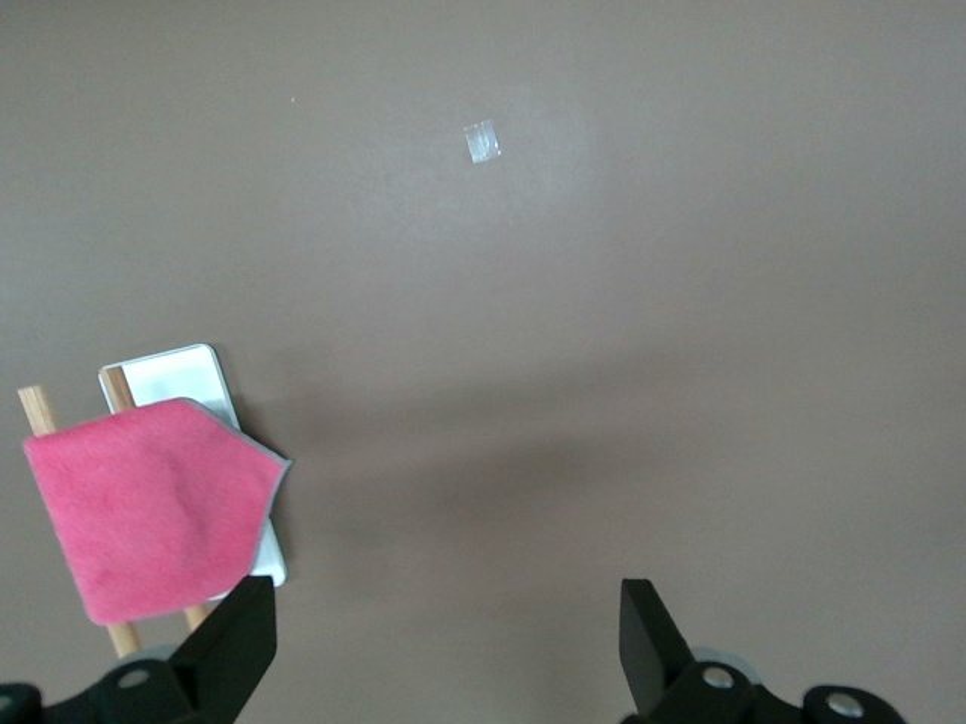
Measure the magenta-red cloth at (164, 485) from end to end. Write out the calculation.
Real size ≈ 15.7 cm
Endpoints: (142, 407), (199, 602)
Apparent size = √((199 - 142)² + (602 - 407)²) = 203 px
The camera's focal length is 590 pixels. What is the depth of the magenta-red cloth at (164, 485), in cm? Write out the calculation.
Depth = focal length · real size / apparent size = 590 · 15.7 / 203 = 45.6 cm
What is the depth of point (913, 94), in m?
0.487
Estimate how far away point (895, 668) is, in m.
0.584
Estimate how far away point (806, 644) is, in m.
0.580
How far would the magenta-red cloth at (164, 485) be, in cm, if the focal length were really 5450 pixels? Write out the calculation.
Depth = focal length · real size / apparent size = 5450 · 15.7 / 203 = 421.5 cm
